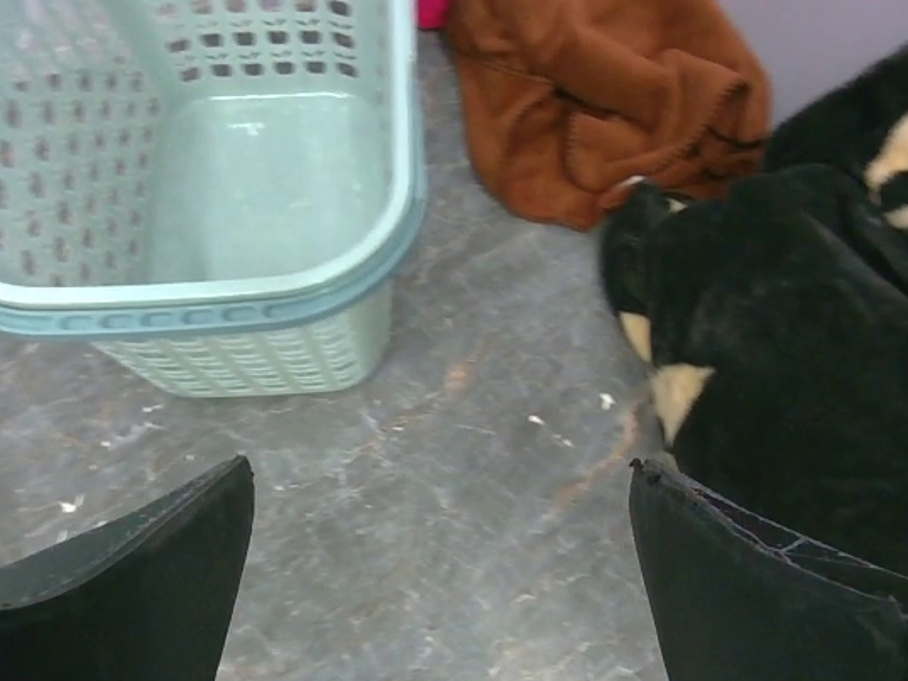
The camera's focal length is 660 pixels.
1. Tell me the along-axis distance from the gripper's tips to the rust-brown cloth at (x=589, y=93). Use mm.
362 mm from the fingertips.
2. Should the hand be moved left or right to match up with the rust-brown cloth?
From what I can see, right.
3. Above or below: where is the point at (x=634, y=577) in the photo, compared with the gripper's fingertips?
The point at (x=634, y=577) appears below the gripper's fingertips in the photo.
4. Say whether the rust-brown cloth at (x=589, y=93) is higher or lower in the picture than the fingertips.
In the picture, the rust-brown cloth at (x=589, y=93) appears higher than the fingertips.
